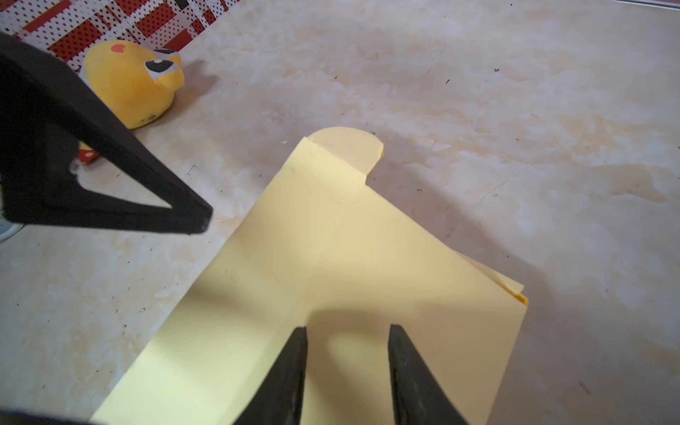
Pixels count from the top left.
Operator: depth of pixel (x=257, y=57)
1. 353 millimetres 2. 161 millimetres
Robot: 1.
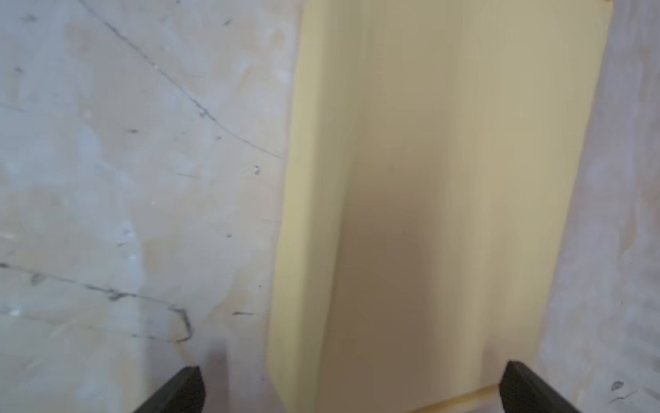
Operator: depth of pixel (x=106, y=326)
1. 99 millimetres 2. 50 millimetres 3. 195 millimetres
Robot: 1.
